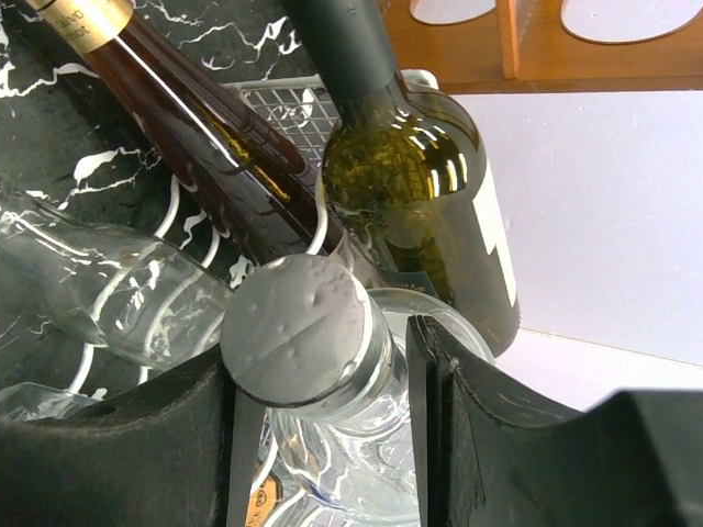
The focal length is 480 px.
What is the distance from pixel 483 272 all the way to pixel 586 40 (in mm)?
196

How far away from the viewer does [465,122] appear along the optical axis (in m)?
0.204

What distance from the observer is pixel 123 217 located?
261 millimetres

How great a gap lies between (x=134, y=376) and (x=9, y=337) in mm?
71

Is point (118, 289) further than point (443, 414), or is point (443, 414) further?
point (118, 289)

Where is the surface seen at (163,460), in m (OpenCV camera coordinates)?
(-0.025, 0.026, 0.062)

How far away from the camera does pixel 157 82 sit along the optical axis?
21.3 cm

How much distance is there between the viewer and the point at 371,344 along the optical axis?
97 mm

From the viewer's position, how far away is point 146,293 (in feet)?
0.700

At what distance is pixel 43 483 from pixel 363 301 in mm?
64

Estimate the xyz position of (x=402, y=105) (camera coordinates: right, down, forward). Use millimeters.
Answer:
(19, -59, 179)

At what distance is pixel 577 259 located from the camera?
574 mm

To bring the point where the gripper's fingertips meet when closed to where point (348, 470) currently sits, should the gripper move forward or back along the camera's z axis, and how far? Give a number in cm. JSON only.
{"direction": "forward", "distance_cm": 2.0}

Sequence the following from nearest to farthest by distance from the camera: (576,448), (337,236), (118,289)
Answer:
(576,448) → (118,289) → (337,236)

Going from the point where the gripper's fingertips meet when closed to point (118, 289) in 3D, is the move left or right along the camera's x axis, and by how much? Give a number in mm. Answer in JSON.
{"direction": "left", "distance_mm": 95}

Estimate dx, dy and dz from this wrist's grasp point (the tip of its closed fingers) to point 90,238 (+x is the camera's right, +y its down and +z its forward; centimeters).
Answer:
(-10.3, -2.9, 4.6)

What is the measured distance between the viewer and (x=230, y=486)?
3.72 inches

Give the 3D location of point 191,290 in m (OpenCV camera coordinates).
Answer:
(-0.079, 0.013, 0.238)

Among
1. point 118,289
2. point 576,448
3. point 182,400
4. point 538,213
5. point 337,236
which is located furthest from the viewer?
point 538,213

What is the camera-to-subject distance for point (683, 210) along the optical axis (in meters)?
0.487

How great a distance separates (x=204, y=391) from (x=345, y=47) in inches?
4.64

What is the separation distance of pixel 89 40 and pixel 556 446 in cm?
21.8

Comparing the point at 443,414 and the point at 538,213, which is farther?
the point at 538,213

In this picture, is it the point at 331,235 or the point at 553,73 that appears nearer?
the point at 331,235

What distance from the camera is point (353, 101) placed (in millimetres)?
169

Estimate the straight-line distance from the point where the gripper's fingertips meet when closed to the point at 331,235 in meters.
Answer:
0.086

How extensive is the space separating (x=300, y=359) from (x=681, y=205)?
535 millimetres
